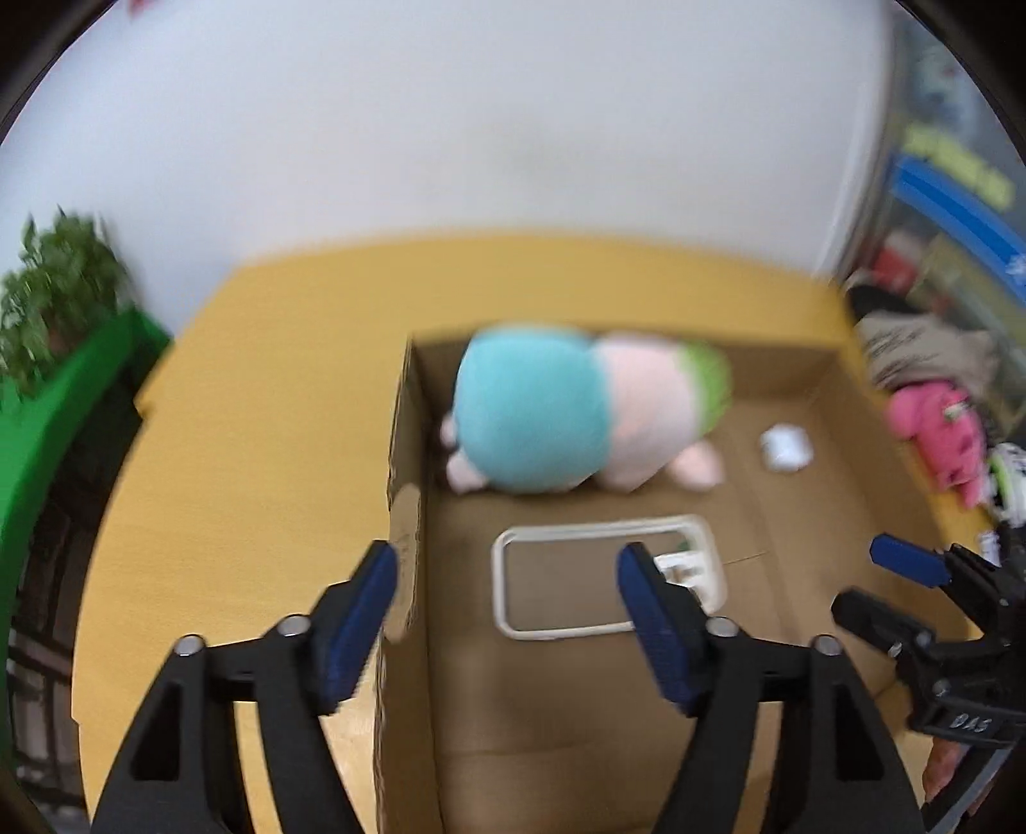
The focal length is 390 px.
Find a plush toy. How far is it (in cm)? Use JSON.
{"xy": [550, 409], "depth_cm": 23.1}
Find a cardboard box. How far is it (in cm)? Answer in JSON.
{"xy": [500, 734], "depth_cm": 18.2}
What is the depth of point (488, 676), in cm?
20.5
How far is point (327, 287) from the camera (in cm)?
50.2
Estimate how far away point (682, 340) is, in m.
0.314
